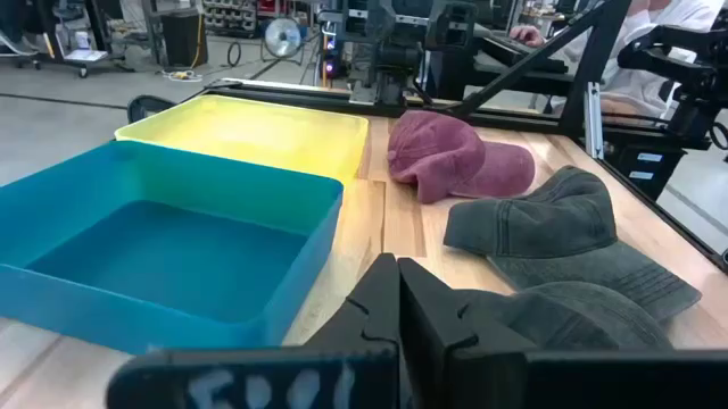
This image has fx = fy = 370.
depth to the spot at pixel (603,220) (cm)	36.3
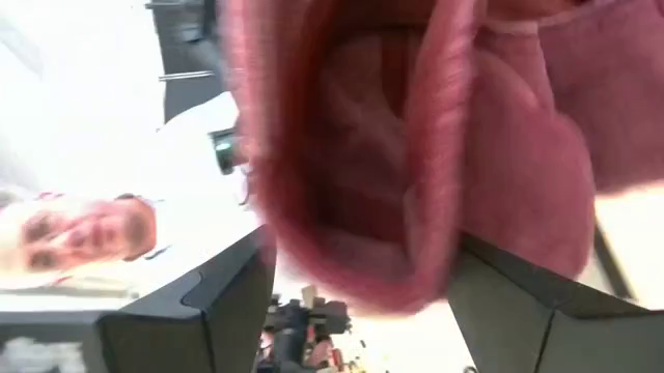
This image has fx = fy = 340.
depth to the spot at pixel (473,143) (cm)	10.8
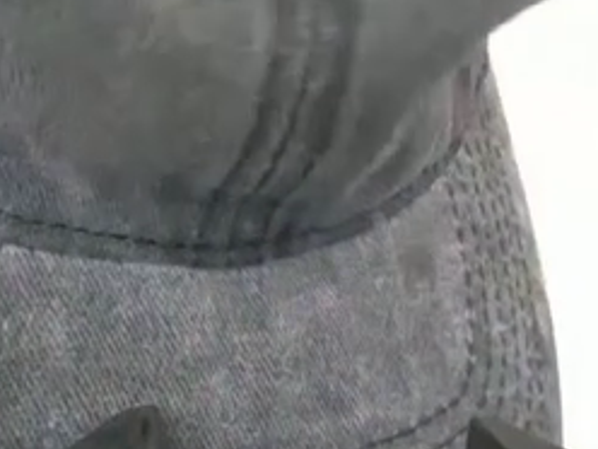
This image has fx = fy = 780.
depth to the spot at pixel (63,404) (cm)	10.2
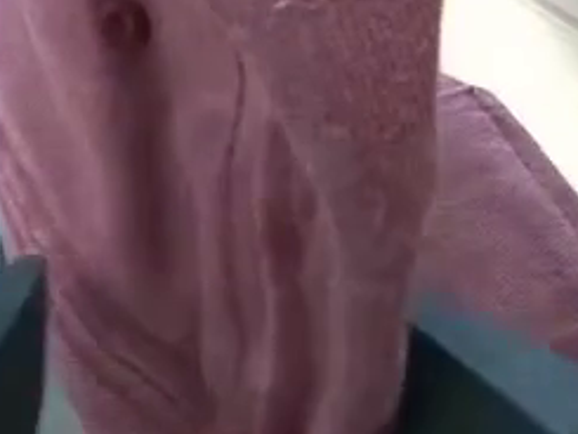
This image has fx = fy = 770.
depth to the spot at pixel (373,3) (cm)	6.8
